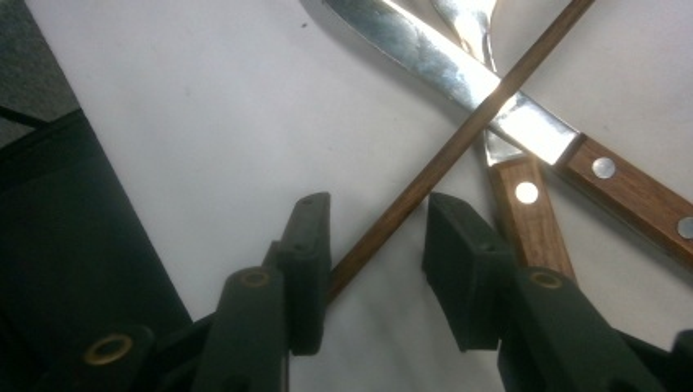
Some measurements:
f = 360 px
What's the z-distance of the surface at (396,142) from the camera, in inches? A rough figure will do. Roughly 5 inches from the viewpoint.
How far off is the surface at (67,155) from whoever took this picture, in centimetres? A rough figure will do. The depth is 20 centimetres.
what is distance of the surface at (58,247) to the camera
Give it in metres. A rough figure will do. That's 0.17 metres.
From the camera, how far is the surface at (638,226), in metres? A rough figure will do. Roughly 0.10 metres from the viewpoint.
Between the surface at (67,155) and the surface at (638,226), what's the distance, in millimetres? I'd say 261 millimetres.
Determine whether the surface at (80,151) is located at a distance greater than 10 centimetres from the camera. Yes
